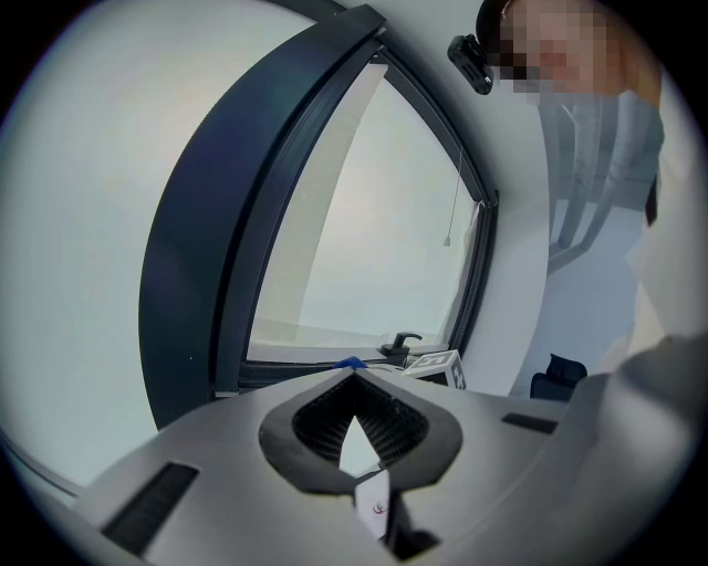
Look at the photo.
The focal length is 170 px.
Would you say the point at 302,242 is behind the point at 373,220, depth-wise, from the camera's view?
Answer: No.
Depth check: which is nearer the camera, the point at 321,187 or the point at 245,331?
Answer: The point at 245,331.
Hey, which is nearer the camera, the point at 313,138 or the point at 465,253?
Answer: The point at 313,138.
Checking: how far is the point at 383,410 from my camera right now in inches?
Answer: 2.9 in.
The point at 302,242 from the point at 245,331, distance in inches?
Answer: 6.6 in.
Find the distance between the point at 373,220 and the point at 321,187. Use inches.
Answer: 5.3 in.
